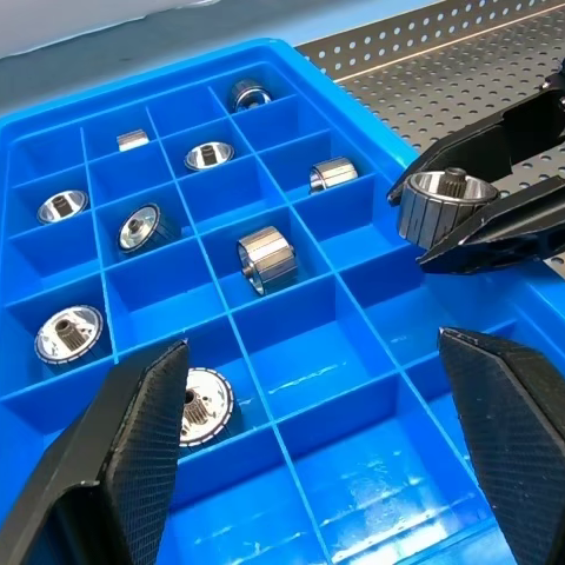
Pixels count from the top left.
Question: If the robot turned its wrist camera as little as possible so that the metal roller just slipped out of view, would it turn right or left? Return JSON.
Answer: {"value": "left"}

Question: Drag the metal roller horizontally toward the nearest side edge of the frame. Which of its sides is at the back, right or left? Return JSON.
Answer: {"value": "left"}

